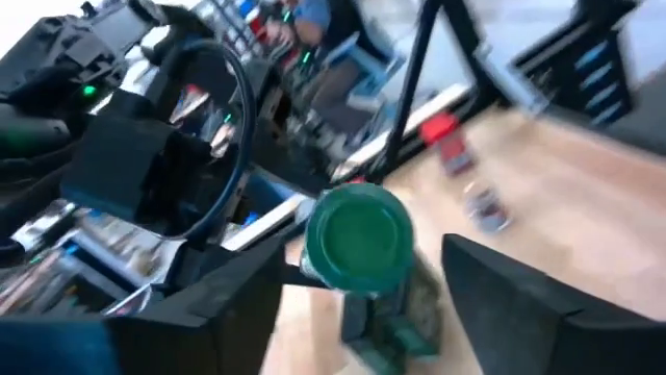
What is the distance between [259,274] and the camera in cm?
7.6

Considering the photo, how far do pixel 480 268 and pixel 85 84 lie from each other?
257 mm

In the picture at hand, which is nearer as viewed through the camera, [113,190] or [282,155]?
[113,190]

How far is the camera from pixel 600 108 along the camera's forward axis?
655 millimetres

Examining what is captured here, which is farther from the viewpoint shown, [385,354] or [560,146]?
[560,146]

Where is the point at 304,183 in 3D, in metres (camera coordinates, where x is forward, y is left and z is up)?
(0.205, 0.019, 0.004)

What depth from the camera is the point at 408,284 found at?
1.075ft

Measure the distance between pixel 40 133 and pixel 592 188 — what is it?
495 mm

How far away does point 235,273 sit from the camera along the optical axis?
75 millimetres

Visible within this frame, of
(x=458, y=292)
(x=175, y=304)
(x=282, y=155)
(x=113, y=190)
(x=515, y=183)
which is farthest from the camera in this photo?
(x=515, y=183)

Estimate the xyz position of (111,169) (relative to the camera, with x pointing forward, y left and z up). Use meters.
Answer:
(0.149, 0.100, 0.010)

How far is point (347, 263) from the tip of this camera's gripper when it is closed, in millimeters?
25

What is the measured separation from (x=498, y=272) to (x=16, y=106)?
0.259 m

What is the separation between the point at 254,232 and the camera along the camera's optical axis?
32.40 inches

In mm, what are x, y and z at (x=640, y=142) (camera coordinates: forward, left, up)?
(383, -351, 56)

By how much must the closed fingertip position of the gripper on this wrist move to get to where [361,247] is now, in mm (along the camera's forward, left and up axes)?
(23, 0, -3)

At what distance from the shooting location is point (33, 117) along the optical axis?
19.0cm

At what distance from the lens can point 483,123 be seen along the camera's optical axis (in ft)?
1.991

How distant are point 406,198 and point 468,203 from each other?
0.592ft

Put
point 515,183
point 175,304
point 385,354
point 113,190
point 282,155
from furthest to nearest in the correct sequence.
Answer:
point 515,183 > point 385,354 > point 282,155 > point 113,190 > point 175,304

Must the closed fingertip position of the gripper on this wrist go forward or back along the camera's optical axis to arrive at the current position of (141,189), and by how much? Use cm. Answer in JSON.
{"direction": "forward", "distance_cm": 4.1}

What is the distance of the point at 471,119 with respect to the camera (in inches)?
25.34

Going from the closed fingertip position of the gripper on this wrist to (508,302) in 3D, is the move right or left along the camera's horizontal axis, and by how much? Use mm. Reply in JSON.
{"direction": "right", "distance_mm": 28}

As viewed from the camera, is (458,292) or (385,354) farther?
(385,354)

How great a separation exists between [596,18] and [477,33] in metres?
0.242

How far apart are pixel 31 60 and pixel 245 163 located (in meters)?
0.159

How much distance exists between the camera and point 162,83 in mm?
173
